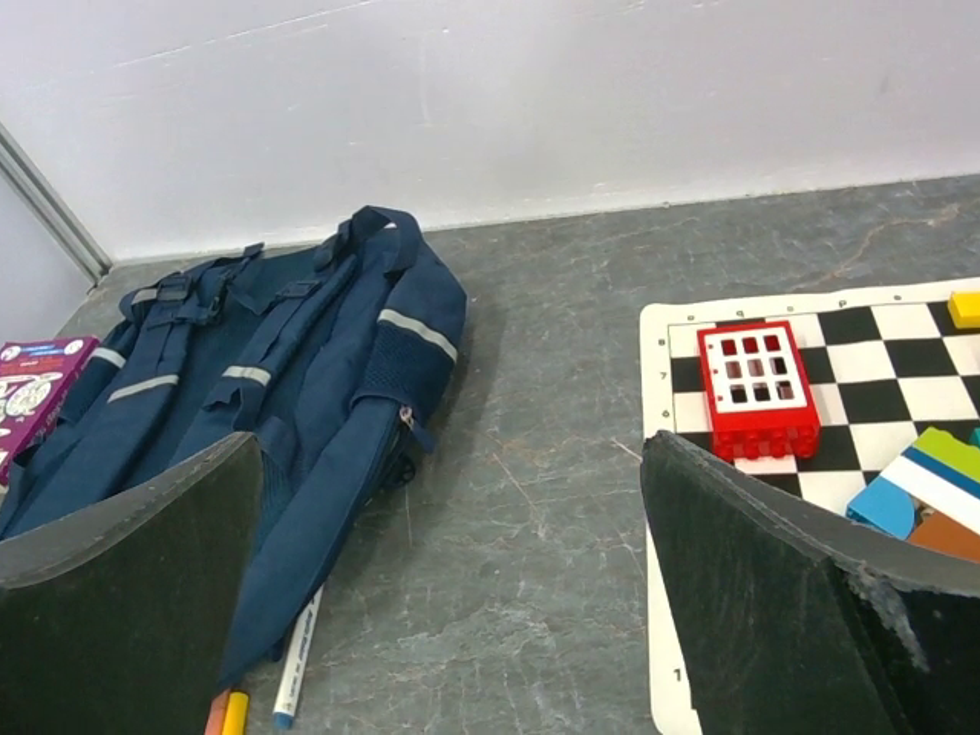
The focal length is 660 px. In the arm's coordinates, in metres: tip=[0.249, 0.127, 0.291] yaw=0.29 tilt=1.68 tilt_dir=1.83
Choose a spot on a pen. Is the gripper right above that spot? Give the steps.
Pen: at (282, 700)
Where the gripper would land: below the image
Offset right in the image ≈ -0.192 m
Offset up in the image ≈ 0.054 m
Image right, in the arm's axes = (cos(yaw), sin(yaw)) = (cos(0.29), sin(0.29)) = (0.958, 0.286)
Image up, in the arm's axes = (-sin(yaw), cos(yaw)) = (-0.286, 0.958)
Move = offset right * image right + offset up * image up = -0.192 * (0.958, 0.286) + 0.054 * (-0.286, 0.958) = (-0.199, -0.003) m
Goal = tip + move = (0.249, 0.127) + (-0.199, -0.003) = (0.050, 0.124) m
Length of the move = sqrt((-0.199)^2 + (-0.003)^2) = 0.199 m
Lined up (within 0.02 m)? 0.199 >= 0.02, so no
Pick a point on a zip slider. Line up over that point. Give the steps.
Zip slider: at (405, 412)
Where the gripper would land: below the image
Offset right in the image ≈ -0.097 m
Offset up in the image ≈ 0.213 m
Image right, in the arm's axes = (cos(yaw), sin(yaw)) = (cos(0.29), sin(0.29)) = (0.958, 0.286)
Image up, in the arm's axes = (-sin(yaw), cos(yaw)) = (-0.286, 0.958)
Move = offset right * image right + offset up * image up = -0.097 * (0.958, 0.286) + 0.213 * (-0.286, 0.958) = (-0.154, 0.176) m
Goal = tip + move = (0.249, 0.127) + (-0.154, 0.176) = (0.095, 0.303) m
Length of the move = sqrt((-0.154)^2 + 0.176^2) = 0.234 m
Already lined up (within 0.02 m)? 0.234 >= 0.02, so no
